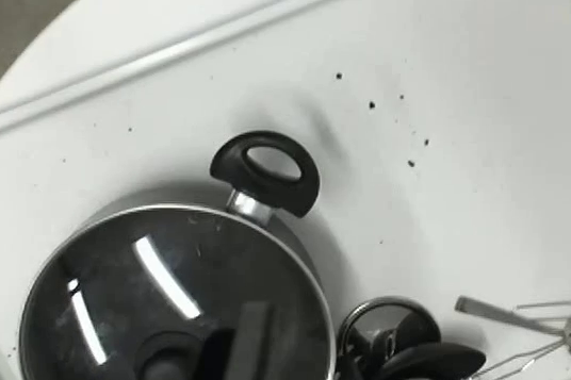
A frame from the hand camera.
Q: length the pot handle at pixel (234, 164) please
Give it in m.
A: Probably 0.078 meters.
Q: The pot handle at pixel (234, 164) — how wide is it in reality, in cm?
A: Around 5.5 centimeters, I'd say.
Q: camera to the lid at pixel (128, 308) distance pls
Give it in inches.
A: Looks like 25.6 inches.
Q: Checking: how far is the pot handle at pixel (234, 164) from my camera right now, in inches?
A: It's about 22.9 inches away.
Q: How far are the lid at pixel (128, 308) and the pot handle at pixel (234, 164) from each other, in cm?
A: About 16.4 centimeters apart.
